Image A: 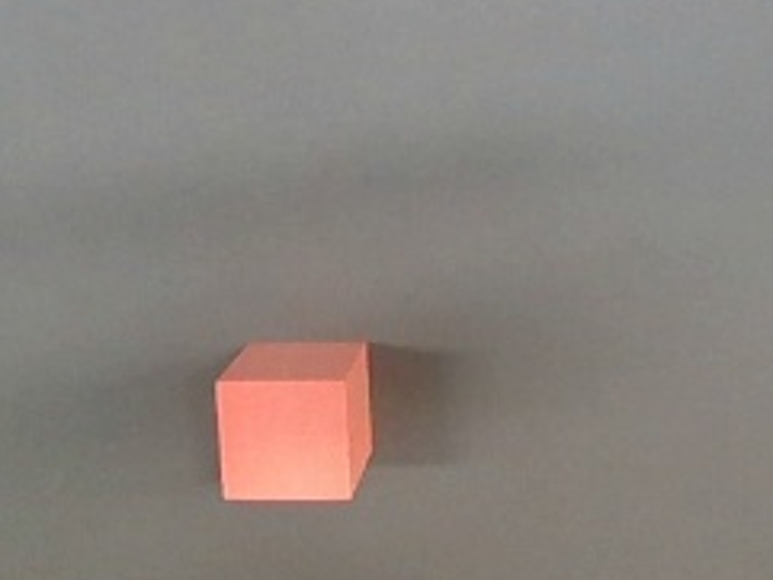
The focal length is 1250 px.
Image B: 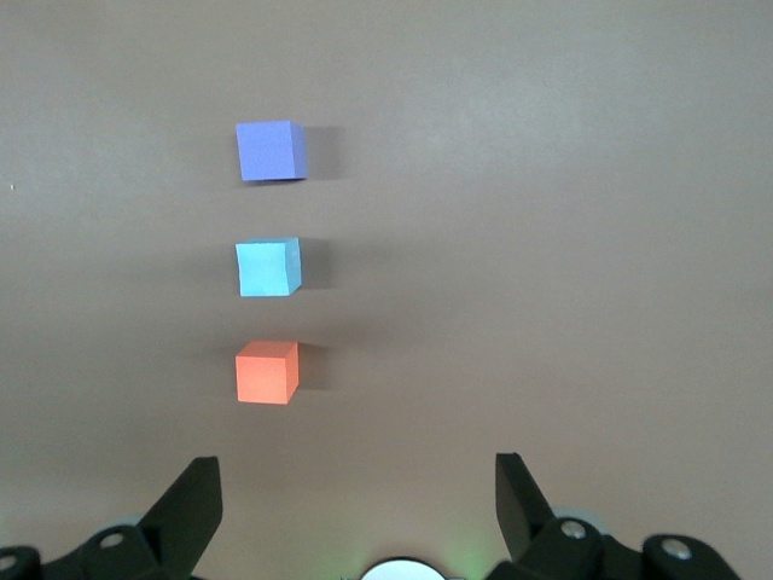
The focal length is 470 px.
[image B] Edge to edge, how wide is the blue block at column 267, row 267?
0.075 meters
